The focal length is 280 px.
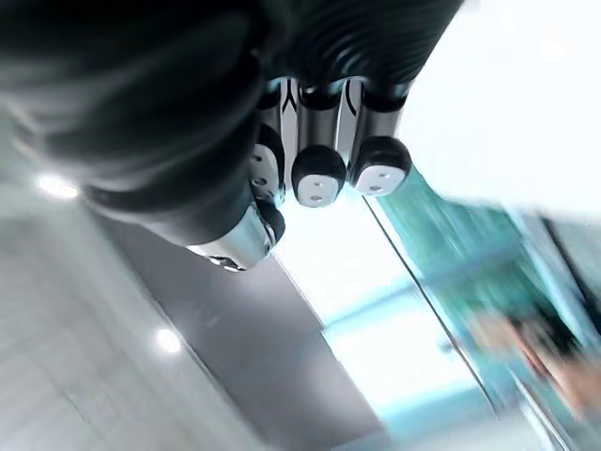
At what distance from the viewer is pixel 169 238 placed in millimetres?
84

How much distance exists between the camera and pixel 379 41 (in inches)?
2.68

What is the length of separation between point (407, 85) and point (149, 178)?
0.260 feet

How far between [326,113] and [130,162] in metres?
0.077

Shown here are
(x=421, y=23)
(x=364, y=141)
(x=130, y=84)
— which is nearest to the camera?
(x=130, y=84)

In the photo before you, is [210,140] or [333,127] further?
[333,127]

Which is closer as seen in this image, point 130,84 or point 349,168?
point 130,84

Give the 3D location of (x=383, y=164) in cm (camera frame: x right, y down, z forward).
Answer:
(3.4, -2.7, 10.7)

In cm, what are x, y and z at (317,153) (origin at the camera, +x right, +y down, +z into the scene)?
(1.0, -3.3, 11.2)

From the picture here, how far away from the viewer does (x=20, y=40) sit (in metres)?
0.038

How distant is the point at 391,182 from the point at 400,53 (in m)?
0.049

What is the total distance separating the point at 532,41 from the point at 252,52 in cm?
30.3

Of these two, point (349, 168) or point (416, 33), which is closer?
point (416, 33)

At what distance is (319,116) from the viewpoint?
10.9 cm

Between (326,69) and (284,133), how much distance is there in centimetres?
7.8

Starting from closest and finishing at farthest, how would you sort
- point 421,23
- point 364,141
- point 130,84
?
1. point 130,84
2. point 421,23
3. point 364,141

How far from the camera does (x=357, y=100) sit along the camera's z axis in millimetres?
104

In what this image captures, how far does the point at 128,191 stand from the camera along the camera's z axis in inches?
2.44

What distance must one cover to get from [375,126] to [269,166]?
42 millimetres

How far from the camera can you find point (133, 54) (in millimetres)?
42

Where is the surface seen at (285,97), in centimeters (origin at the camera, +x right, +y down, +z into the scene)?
(-0.3, -5.4, 11.0)

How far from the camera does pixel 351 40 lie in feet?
0.217

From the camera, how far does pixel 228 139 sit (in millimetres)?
61
